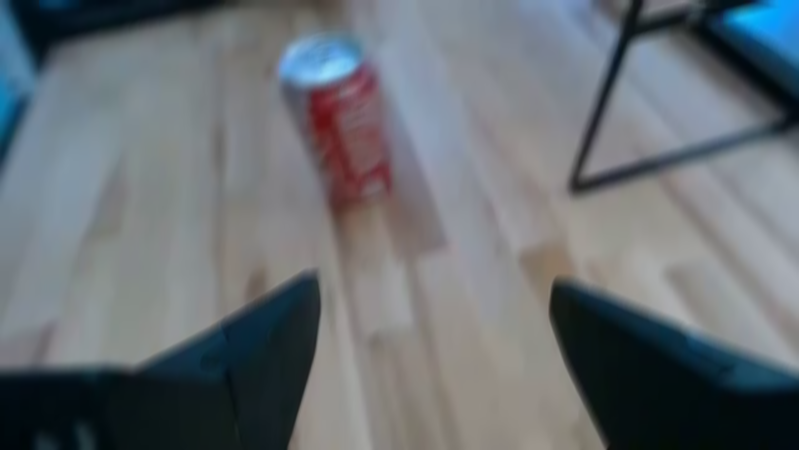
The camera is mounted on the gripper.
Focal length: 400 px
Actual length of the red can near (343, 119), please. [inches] 5.1 inches
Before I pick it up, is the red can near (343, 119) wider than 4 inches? no
